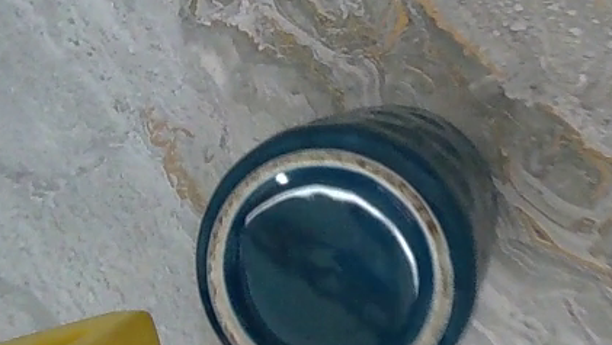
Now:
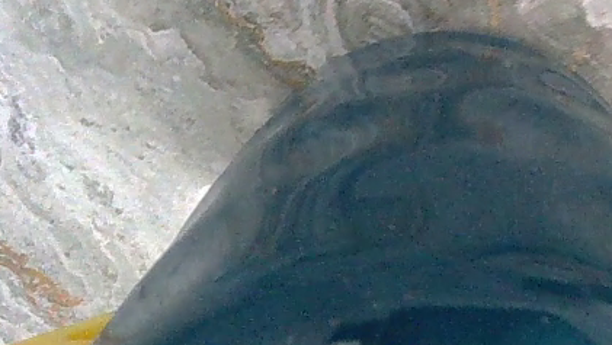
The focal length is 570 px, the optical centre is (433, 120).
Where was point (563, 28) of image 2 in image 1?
[493, 98]
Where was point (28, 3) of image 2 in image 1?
[239, 81]
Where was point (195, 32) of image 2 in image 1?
[312, 96]
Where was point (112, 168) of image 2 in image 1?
hidden
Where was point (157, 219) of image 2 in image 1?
hidden
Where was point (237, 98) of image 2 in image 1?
hidden
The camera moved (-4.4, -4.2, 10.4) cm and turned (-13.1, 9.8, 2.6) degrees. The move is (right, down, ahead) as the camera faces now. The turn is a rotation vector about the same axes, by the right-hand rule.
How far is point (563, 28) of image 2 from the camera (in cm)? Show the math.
Match in image 1: (493, 98)
Lens distortion: small
Corrected for the turn = (493, 98) rotated by (13.1, -9.8, -2.6) degrees = (391, -37)
Disparity in x = 391 − 563 = -172 px
Pixels from centre = 391 − 433 = -42 px
Depth = (focal length × move right − pixels from centre × move ahead) / disparity = (570 × (-4.4) − (-42) × 10.4) / (-172) = (-2508 − (-436.8)) / (-172) = -2071.2 / (-172) = 12.0 cm
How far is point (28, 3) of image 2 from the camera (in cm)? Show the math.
Match in image 1: (239, 81)
Lens distortion: too large to triangulate
Depth by eye ≈ 11.4 cm
